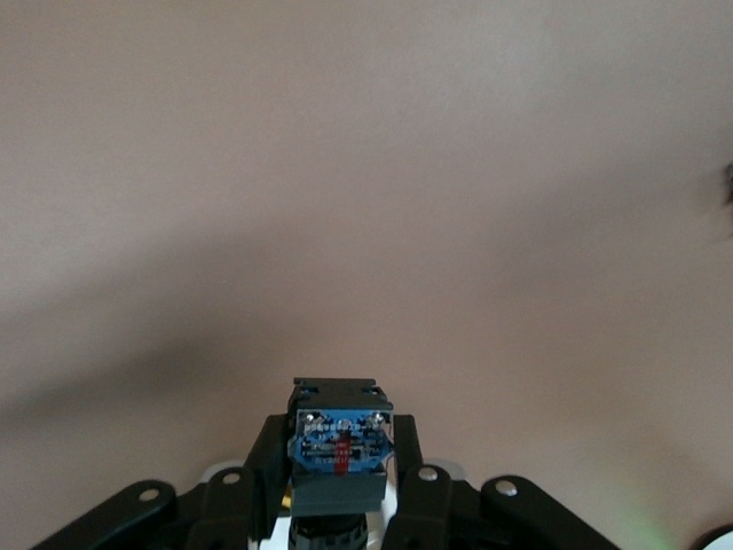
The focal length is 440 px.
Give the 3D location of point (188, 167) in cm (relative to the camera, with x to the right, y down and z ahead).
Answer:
(-16.3, -9.8, 39.7)

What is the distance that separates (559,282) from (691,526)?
0.399 meters

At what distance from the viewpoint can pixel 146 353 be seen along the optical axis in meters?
0.437

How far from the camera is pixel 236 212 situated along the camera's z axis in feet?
1.351

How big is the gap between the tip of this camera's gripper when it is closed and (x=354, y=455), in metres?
0.023

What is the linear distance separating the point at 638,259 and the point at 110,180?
52.3 cm

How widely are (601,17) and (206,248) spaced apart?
0.418 meters

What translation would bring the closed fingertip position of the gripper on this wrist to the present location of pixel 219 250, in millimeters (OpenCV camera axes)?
(-131, -85, 256)

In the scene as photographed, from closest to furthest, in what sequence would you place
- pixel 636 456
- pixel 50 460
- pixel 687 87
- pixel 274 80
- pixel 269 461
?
pixel 269 461, pixel 274 80, pixel 687 87, pixel 50 460, pixel 636 456

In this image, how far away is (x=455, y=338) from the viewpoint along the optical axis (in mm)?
466

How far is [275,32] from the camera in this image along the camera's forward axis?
0.376 meters

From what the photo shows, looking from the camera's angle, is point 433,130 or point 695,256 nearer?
point 433,130

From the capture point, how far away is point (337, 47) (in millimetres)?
383

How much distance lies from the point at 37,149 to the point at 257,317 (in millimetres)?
241

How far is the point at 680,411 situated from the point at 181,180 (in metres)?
0.604

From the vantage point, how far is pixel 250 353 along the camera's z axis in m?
0.448

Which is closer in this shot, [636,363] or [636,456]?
[636,363]

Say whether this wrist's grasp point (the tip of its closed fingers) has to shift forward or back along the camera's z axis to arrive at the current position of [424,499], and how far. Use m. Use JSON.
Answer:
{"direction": "back", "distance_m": 0.058}

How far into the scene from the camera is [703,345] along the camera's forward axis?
1.631ft

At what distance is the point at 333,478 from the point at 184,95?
35.9 cm

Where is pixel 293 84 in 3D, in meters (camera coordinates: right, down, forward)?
(-0.066, -0.169, 0.388)

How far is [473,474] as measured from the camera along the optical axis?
51.3cm

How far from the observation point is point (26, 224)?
0.397m

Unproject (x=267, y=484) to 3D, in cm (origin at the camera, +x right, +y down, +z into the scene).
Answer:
(-2.9, 5.9, 12.5)

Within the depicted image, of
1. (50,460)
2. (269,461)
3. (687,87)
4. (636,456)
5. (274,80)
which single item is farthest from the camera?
(636,456)

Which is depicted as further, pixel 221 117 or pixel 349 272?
pixel 349 272

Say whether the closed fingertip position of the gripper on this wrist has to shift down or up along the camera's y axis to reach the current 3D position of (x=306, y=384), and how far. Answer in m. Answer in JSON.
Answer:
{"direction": "up", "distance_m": 0.021}
